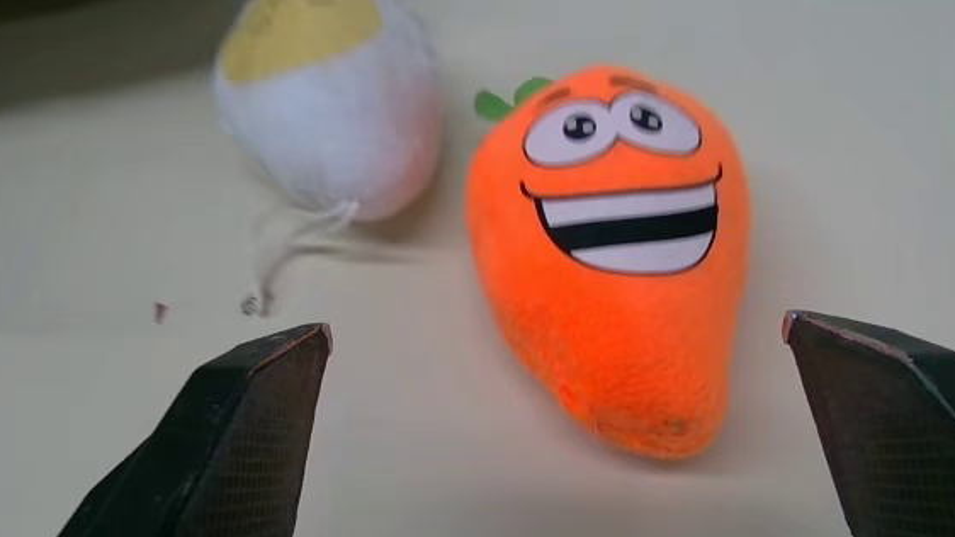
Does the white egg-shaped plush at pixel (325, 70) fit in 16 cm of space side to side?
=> Yes.
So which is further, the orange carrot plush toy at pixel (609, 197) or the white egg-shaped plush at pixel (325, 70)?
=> The white egg-shaped plush.
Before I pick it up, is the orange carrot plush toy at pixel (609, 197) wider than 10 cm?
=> No.
